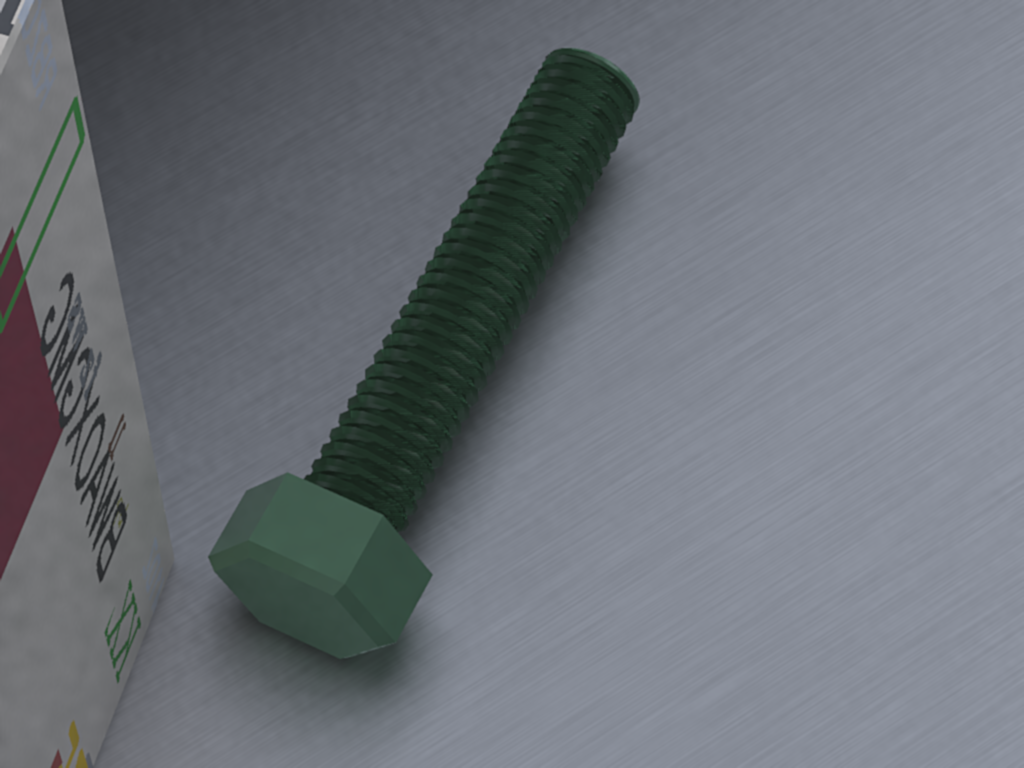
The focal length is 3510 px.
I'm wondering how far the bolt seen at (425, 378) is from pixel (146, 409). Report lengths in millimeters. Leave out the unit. 56
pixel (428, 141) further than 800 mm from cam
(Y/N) N.
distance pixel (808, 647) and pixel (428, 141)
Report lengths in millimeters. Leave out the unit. 122
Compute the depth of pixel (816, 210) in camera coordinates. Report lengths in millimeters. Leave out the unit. 647
